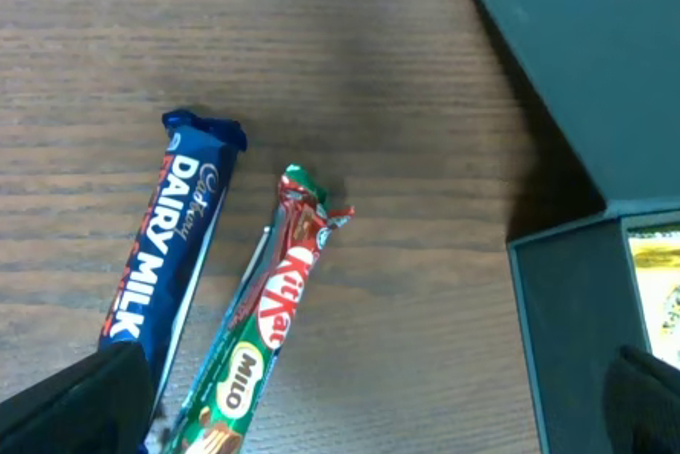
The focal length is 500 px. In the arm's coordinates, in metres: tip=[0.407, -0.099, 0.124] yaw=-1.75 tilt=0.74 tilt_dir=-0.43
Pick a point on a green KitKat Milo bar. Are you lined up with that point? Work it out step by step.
Green KitKat Milo bar: at (269, 324)
Spot straight below the gripper: (302, 343)
Gap right in the picture ~ -0.016 m
Gap up in the picture ~ 0.007 m
Picture right, in the arm's axes = (cos(yaw), sin(yaw)) = (cos(-1.75), sin(-1.75)) = (-0.178, -0.984)
Picture up, in the arm's axes = (-sin(yaw), cos(yaw)) = (0.984, -0.178)
Move = gap right * picture right + gap up * picture up = -0.016 * (-0.178, -0.984) + 0.007 * (0.984, -0.178) = (0.010, 0.014) m
Goal = tip + move = (0.407, -0.099) + (0.010, 0.014) = (0.417, -0.085) m
Distance to move = sqrt(0.010**2 + 0.014**2) = 0.017 m
Lined up (within 0.02 m)? 0.017 < 0.02, so yes
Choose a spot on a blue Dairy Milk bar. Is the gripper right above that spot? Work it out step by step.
Blue Dairy Milk bar: at (170, 248)
Spot straight below the gripper: (302, 343)
Gap right in the picture ~ -0.056 m
Gap up in the picture ~ 0.037 m
Picture right, in the arm's axes = (cos(yaw), sin(yaw)) = (cos(-1.75), sin(-1.75)) = (-0.178, -0.984)
Picture up, in the arm's axes = (-sin(yaw), cos(yaw)) = (0.984, -0.178)
Move = gap right * picture right + gap up * picture up = -0.056 * (-0.178, -0.984) + 0.037 * (0.984, -0.178) = (0.046, 0.049) m
Goal = tip + move = (0.407, -0.099) + (0.046, 0.049) = (0.453, -0.050) m
Distance to move = sqrt(0.046**2 + 0.049**2) = 0.067 m
Lined up (within 0.02 m)? 0.067 >= 0.02, so no
